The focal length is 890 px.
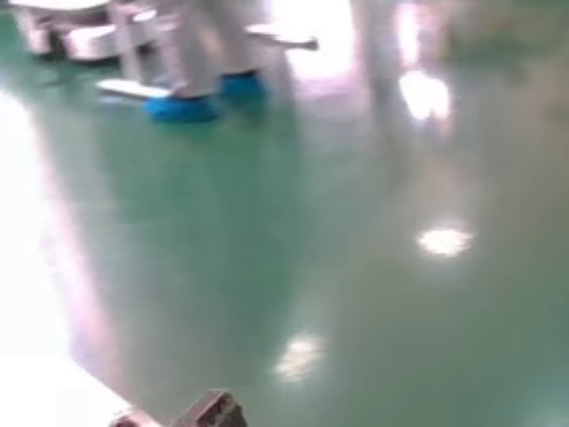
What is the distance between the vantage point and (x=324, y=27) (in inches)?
189.39

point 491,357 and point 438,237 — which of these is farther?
point 438,237

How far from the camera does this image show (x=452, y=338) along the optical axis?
85.95 inches

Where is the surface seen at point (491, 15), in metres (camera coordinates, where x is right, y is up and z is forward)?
(1.055, 1.010, 4.536)

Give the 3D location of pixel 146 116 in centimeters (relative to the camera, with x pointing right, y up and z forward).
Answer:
(-55.4, 39.6, 401.0)

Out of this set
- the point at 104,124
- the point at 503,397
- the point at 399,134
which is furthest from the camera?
the point at 104,124

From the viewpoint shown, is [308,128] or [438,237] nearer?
[438,237]

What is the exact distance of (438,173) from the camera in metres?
3.034

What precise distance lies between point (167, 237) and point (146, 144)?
0.842 metres

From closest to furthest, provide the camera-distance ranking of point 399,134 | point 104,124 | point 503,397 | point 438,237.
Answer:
point 503,397, point 438,237, point 399,134, point 104,124

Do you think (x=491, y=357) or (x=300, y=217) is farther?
(x=300, y=217)

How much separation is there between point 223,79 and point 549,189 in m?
1.833

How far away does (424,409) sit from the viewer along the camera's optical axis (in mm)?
1955

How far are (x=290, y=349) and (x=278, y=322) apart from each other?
13.1 cm

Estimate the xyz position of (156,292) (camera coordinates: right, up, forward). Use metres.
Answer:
(-0.354, -0.233, 2.655)

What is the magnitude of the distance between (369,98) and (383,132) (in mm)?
408

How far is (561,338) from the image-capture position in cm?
209.5

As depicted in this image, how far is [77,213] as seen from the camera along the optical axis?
3.238 meters

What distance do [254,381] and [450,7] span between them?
10.328 feet

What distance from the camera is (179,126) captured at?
12.625ft

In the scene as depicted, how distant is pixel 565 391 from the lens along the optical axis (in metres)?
1.913

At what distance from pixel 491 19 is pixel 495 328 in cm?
268.3

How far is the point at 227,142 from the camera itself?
11.777 ft
